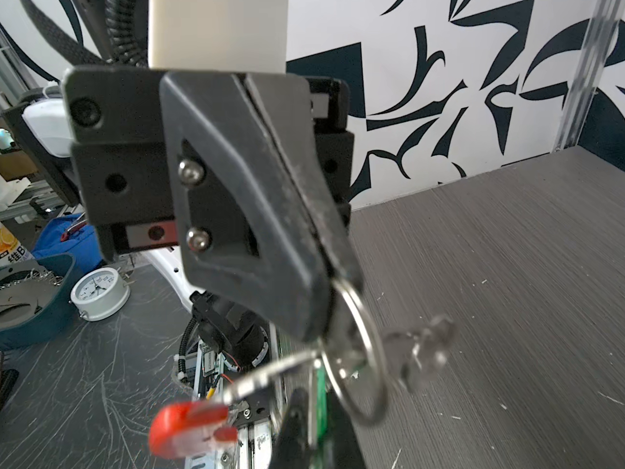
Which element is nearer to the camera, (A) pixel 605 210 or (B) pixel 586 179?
(A) pixel 605 210

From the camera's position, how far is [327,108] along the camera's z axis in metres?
0.137

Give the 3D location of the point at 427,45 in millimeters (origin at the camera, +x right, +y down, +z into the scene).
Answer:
(214, -331, 589)

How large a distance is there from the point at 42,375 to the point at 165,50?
25.36 inches

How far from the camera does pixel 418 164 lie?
74.5 cm

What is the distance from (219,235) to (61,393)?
1.920 feet

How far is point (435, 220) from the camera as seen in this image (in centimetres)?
63.0

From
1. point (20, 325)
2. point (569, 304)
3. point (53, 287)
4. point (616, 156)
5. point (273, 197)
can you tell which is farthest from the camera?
point (616, 156)

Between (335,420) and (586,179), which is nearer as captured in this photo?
(335,420)

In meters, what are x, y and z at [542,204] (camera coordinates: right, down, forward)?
(0.433, -0.053, 0.607)

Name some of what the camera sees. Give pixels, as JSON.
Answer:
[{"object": "blurry key", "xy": [427, 344]}, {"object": "small silver ring", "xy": [376, 342]}]

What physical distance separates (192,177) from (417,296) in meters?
0.481

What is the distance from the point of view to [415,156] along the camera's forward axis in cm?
73.2

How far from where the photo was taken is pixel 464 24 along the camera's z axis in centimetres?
57.6

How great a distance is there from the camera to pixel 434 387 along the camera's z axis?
0.423 m

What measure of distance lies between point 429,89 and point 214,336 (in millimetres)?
579

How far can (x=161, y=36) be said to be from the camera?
0.339 ft

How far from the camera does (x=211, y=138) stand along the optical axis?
3.10 inches
